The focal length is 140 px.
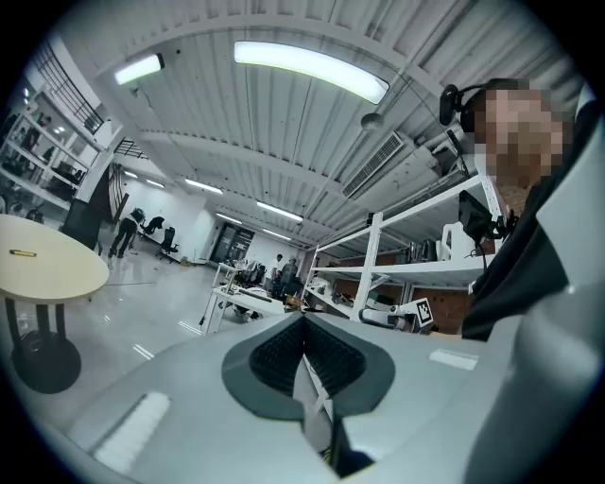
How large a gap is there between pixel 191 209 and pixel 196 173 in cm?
160.9

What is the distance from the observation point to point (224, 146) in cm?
210.6

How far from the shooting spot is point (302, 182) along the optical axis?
272.6cm

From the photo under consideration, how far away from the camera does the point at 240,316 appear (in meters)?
2.697

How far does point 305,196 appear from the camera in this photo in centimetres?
318.1

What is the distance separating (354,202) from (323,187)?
0.583 m

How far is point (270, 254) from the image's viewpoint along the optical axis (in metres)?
5.180

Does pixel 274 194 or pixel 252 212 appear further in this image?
pixel 252 212

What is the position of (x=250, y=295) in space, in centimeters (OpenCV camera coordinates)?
(-65.5, 66.9, 169.8)

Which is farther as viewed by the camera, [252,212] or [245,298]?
[252,212]

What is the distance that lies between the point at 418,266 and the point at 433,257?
12.2cm

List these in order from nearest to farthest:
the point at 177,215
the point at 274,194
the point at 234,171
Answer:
the point at 234,171 < the point at 274,194 < the point at 177,215

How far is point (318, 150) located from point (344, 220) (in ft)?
7.199

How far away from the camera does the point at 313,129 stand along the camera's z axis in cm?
154.7

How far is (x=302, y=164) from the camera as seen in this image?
2.237 metres

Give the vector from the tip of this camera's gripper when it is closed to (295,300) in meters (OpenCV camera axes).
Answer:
(-0.137, 1.124, 2.698)

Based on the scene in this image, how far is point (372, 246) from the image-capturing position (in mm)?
1264

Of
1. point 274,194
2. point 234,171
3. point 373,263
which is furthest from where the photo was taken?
point 274,194

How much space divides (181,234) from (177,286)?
8.768 ft

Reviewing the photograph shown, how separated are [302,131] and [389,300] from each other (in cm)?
231.6

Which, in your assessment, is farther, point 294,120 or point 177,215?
point 177,215

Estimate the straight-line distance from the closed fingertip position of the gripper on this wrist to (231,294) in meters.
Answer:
1.620

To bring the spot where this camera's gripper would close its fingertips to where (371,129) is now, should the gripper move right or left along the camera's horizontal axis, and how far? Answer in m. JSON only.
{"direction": "right", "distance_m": 0.590}

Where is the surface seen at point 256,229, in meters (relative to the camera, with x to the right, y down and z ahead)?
(-1.703, -0.512, 5.259)

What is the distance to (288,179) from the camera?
2730 mm

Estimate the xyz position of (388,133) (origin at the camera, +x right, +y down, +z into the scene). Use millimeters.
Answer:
(997, -1249, 1250)

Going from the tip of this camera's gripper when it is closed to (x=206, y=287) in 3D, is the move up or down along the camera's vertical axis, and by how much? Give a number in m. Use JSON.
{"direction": "down", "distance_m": 1.225}
